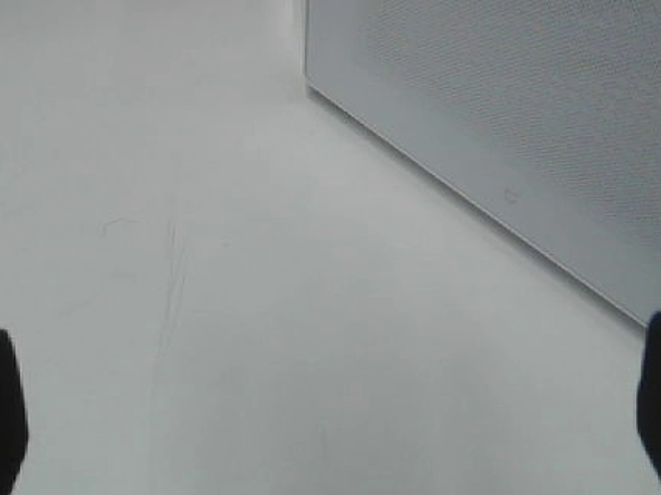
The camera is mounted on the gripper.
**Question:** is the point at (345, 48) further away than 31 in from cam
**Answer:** No

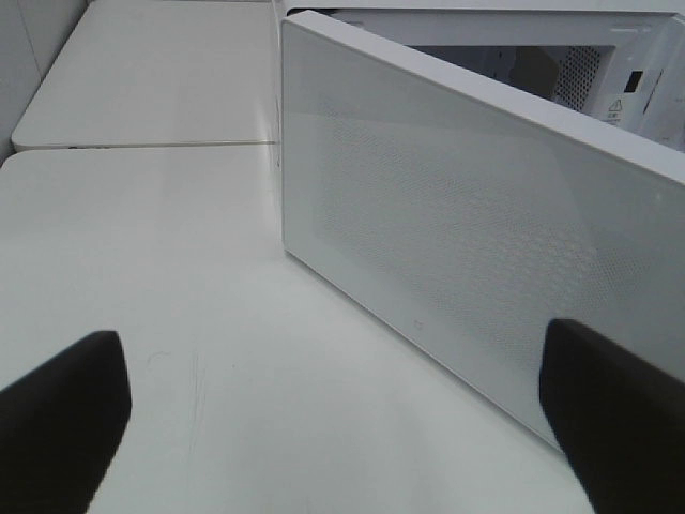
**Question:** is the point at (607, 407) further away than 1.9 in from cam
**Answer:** Yes

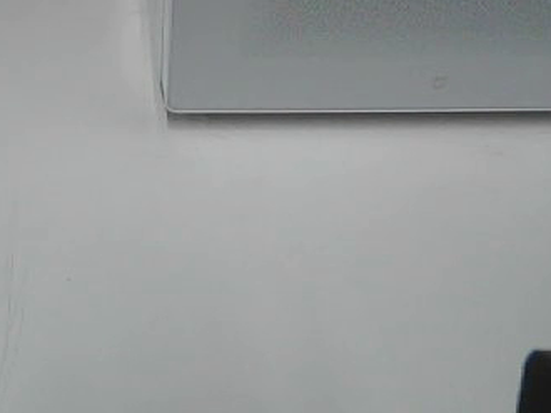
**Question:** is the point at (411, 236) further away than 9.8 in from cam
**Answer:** Yes

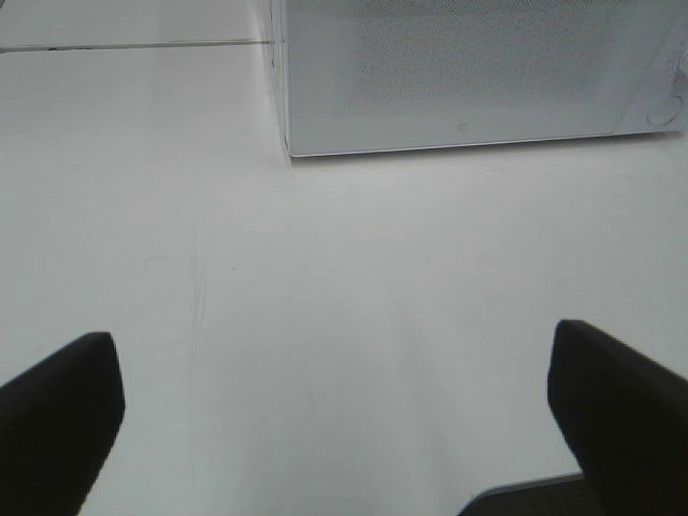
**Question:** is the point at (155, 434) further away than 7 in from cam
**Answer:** Yes

